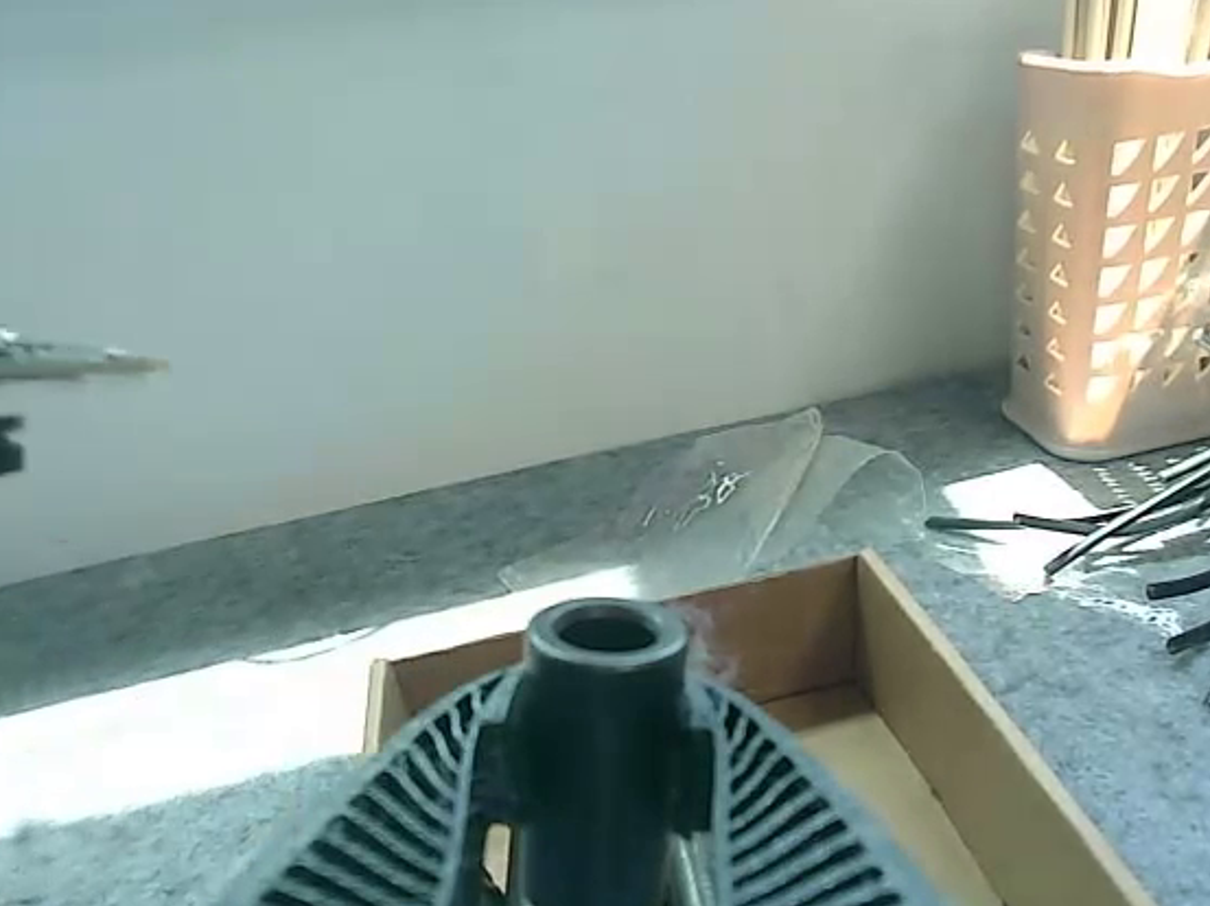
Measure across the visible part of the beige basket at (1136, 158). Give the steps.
Real size ≈ 15.5 cm
Edge pixels: (1141, 448), (1160, 72)
Size in the image = sqrt((1160 - 1141)^2 + (448 - 72)^2) = 376 px
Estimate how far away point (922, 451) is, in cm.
45.6
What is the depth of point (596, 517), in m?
0.44
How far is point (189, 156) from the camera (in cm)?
39.8
